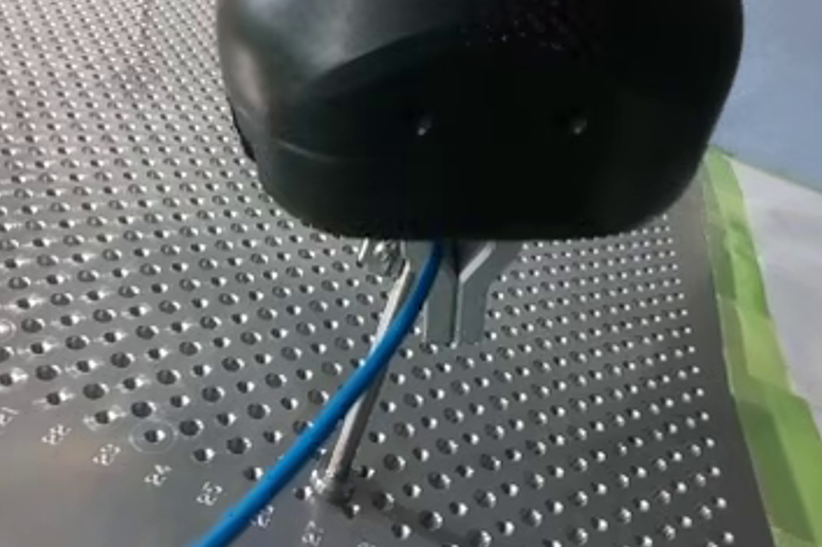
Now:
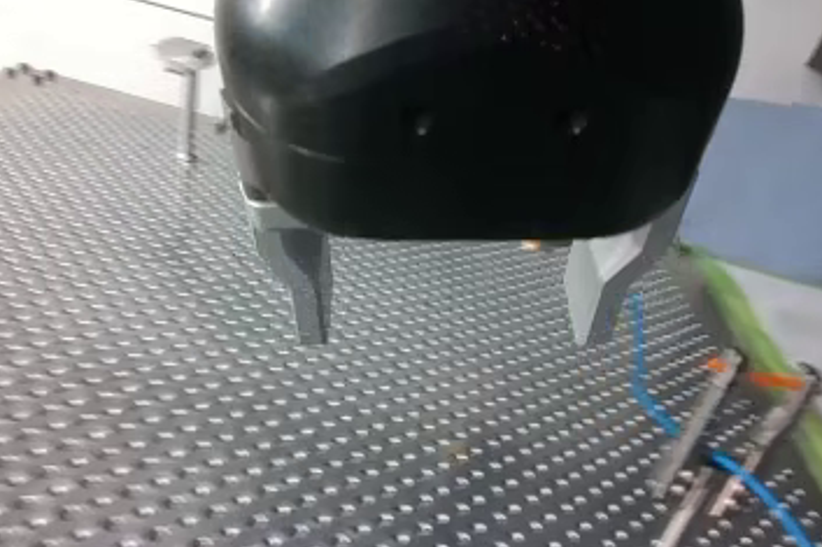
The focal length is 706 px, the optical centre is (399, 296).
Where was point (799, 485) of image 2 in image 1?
[702, 365]
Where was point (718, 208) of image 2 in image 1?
[752, 107]
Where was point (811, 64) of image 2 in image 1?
out of view
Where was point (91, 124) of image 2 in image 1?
out of view
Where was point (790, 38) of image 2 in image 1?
out of view
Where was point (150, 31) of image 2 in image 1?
out of view
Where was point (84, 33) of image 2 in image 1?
out of view
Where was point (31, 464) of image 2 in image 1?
out of view
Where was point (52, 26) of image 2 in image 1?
out of view
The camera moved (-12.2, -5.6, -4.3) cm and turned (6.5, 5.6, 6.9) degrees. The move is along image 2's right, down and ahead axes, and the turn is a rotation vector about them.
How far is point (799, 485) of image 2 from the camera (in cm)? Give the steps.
Same point in image 1: (702, 365)
Lens distortion: small
Corrected for the turn = (702, 365) rotated by (-6.5, -5.6, -6.9) degrees = (638, 411)
Disparity in x = 638 − 799 = -161 px
Pixels from centre = 638 − 399 = 239 px
Depth = (focal length × move right − pixels from centre × move ahead) / disparity = (706 × (-12.2) − 239 × (-4.3)) / (-161) = (-8613.2 − (-1027.7)) / (-161) = -7585.5 / (-161) = 47.1 cm
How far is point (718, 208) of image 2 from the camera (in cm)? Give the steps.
Same point in image 1: (752, 107)
Lens distortion: small
Corrected for the turn = (752, 107) rotated by (-6.5, -5.6, -6.9) degrees = (643, 162)
Disparity in x = 643 − 718 = -75 px
Pixels from centre = 643 − 399 = 244 px
Depth = (focal length × move right − pixels from centre × move ahead) / disparity = (706 × (-12.2) − 244 × (-4.3)) / (-75) = (-8613.2 − (-1049.2)) / (-75) = -7564 / (-75) = 100.9 cm
